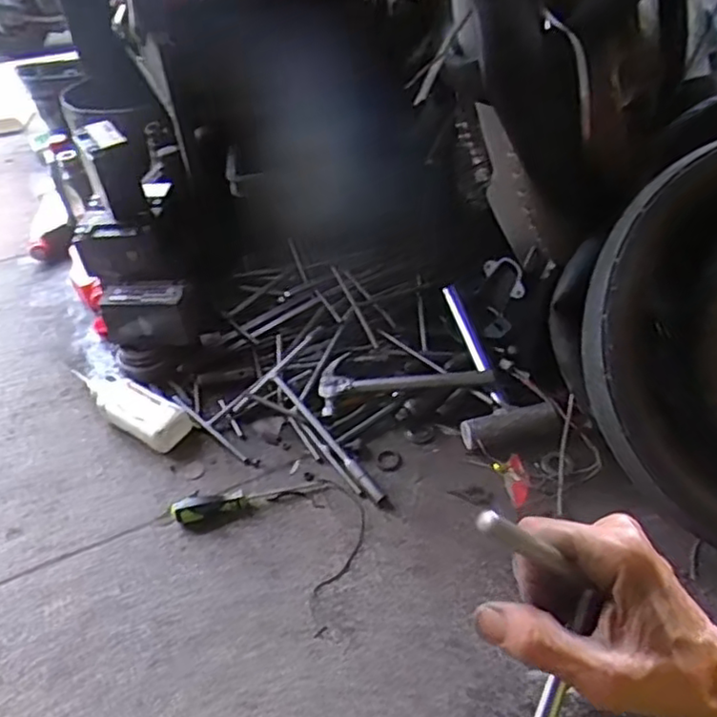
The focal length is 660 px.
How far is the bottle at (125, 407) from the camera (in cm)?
113.5
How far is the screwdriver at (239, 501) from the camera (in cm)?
99.1
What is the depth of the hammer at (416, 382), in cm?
111.3
